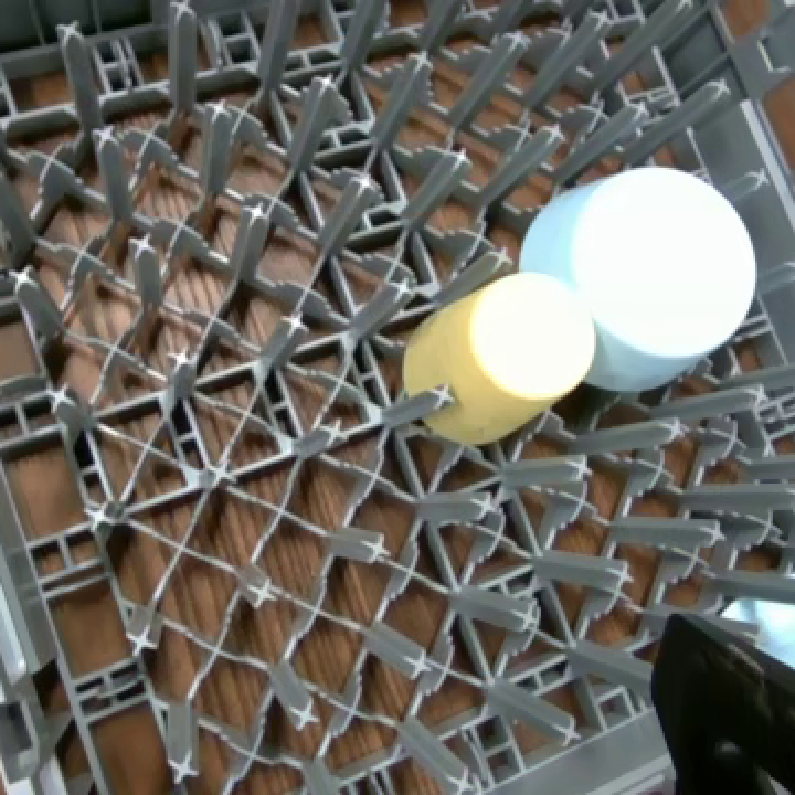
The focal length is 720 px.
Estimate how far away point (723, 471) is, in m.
0.43
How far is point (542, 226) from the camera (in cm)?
38.4
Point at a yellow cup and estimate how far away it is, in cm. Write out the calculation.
Position in the image: (504, 345)
Opposite edges: (448, 387), (582, 305)
Size in pixels = sqrt((582 - 448)^2 + (387 - 305)^2) = 157 px
True size ≈ 6.8 cm
Depth = focal length * true size / size in pixels = 720 * 6.8 / 157 = 31.2 cm
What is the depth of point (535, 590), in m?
0.40
